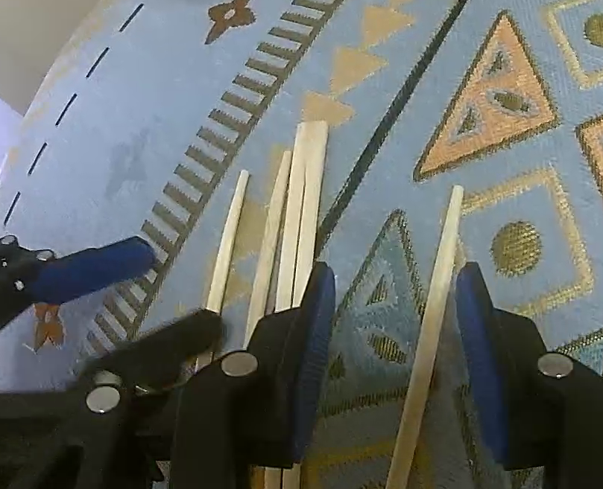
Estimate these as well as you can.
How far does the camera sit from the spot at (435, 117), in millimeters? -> 167
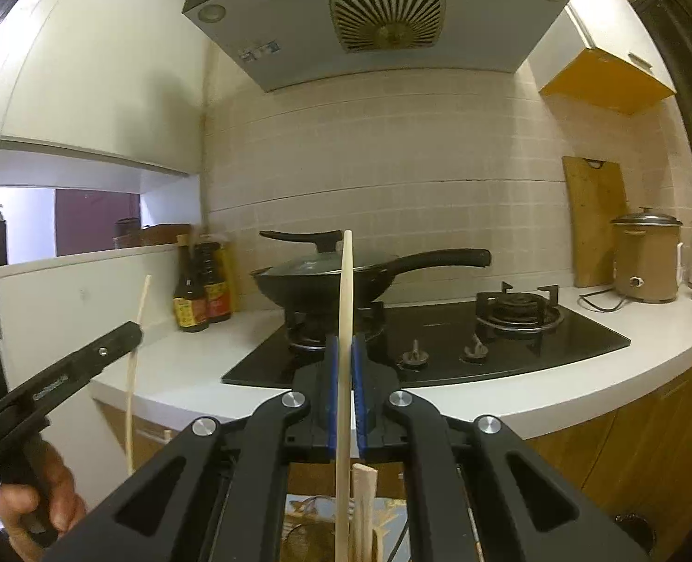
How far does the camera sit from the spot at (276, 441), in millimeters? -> 64
